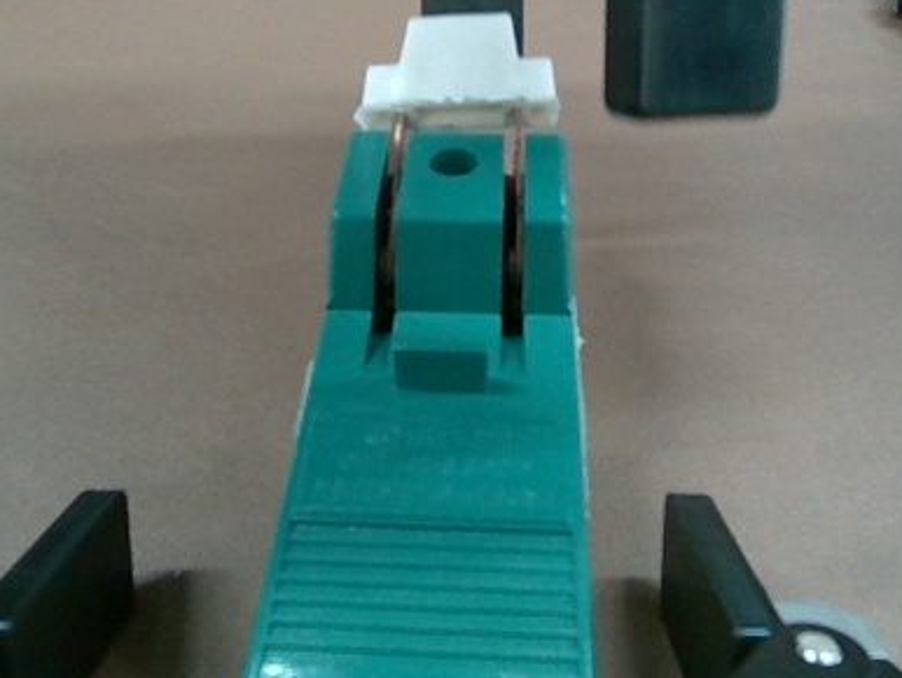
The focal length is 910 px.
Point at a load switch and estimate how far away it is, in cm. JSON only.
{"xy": [428, 524], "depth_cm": 12.4}
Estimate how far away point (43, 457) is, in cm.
17.3
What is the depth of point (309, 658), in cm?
11.1
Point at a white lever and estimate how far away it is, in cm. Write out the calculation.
Location: (459, 78)
Opposite edges: (368, 70), (552, 70)
Apparent size = 552 - 368 = 184 px
Physical size ≈ 3.9 cm
Depth = focal length · physical size / apparent size = 910 · 3.9 / 184 = 19.3 cm
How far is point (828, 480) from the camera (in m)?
0.166
